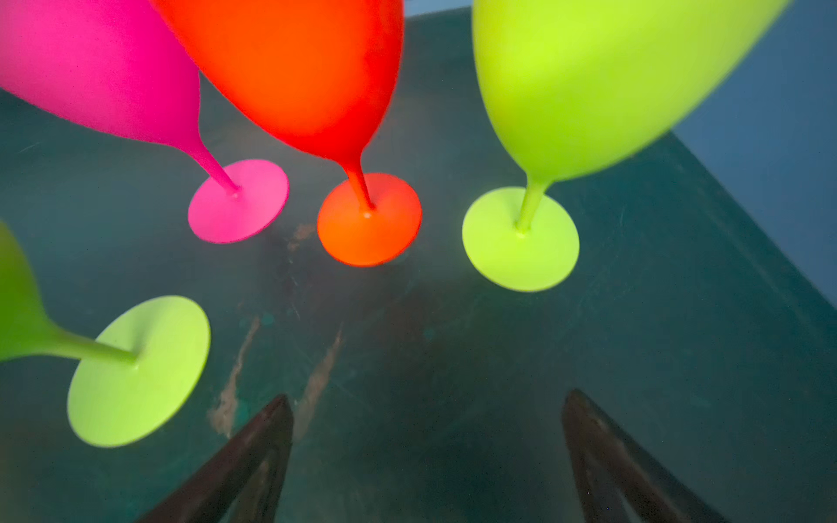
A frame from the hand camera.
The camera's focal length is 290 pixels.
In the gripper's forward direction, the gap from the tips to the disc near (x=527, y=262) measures 9.6 centimetres.
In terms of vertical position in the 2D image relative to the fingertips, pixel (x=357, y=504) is further down.
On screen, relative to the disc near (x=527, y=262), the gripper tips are lower.
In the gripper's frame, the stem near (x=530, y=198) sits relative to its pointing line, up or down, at 3.5 centimetres up.
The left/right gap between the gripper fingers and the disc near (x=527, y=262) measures 6.8 centimetres to the right.
